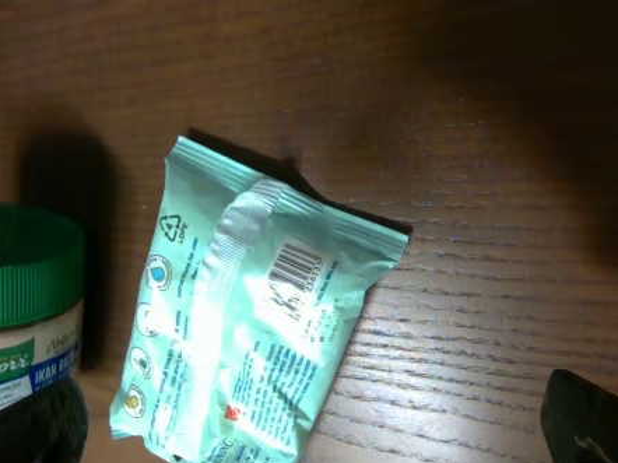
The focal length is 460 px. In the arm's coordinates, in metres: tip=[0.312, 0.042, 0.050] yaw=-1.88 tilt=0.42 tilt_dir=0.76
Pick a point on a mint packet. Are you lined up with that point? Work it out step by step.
Mint packet: pixel (255, 365)
Spot straight below the gripper: (376, 313)
Gap right in the image ~ -0.036 m
Gap up in the image ~ -0.017 m
Image right, in the arm's axes = (cos(yaw), sin(yaw)) = (cos(-1.88), sin(-1.88)) = (-0.304, -0.953)
Image up, in the arm's axes = (-sin(yaw), cos(yaw)) = (0.953, -0.304)
Move = gap right * image right + gap up * image up = -0.036 * (-0.304, -0.953) + (-0.017) * (0.953, -0.304) = (-0.005, 0.039) m
Target = tip + move = (0.312, 0.042) + (-0.005, 0.039) = (0.307, 0.081) m
Length of the move = sqrt((-0.005)**2 + 0.039**2) = 0.039 m
Lined up (within 0.02 m)? 0.039 >= 0.02, so no
